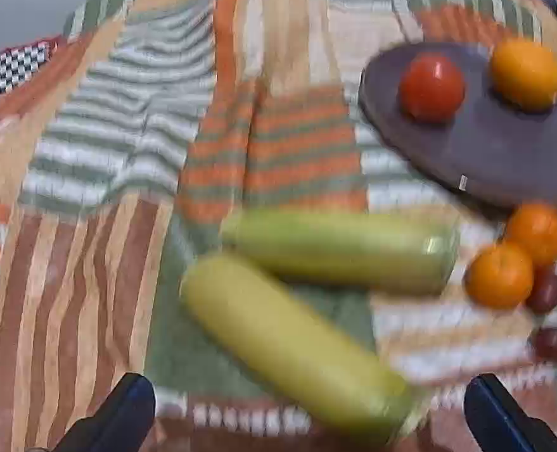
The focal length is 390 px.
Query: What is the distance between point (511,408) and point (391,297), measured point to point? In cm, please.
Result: Roughly 10.1 cm
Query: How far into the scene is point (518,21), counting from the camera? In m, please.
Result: Roughly 0.376 m
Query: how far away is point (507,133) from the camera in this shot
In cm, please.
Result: Roughly 24.6 cm
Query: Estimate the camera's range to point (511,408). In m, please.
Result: Roughly 0.076 m
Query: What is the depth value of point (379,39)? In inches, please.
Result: Roughly 13.1 in
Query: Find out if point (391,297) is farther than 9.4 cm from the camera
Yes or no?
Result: Yes
